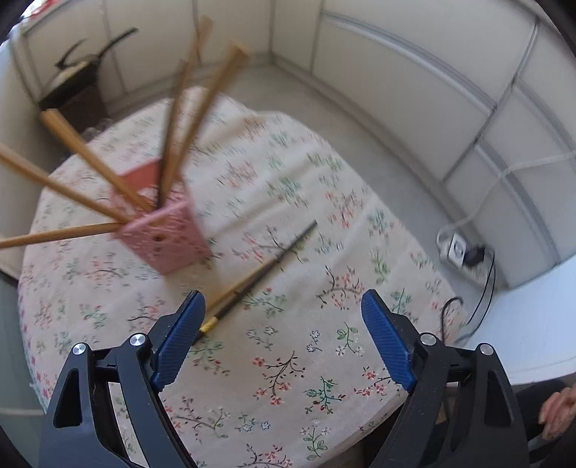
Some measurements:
So how far away from us is the dark chopstick at (262,273) in this picture? Use a full sentence.
Answer:
The photo places the dark chopstick at (262,273) at a depth of 24.1 cm.
Looking at this photo, what's the depth of the point at (154,311)? Tell me briefly.
Answer:
The scene depth at the point at (154,311) is 20.9 cm.
What's the distance to the pink holder at (162,236) from the camera position? Use a full sentence.
Answer:
From where the picture was taken, the pink holder at (162,236) is about 17.4 cm away.
Need depth of the floral tablecloth at (285,381) from the camera. Use a full sentence.
Answer:
Looking through the camera, the floral tablecloth at (285,381) is about 19.1 cm away.
What distance separates the point at (476,223) from the camera? Use a full sentence.
Answer:
In this image, the depth of the point at (476,223) is roughly 51.8 cm.
Camera distance of the point at (216,134)? Use a full sentence.
Answer:
From the lens, the point at (216,134) is about 33.0 cm away.
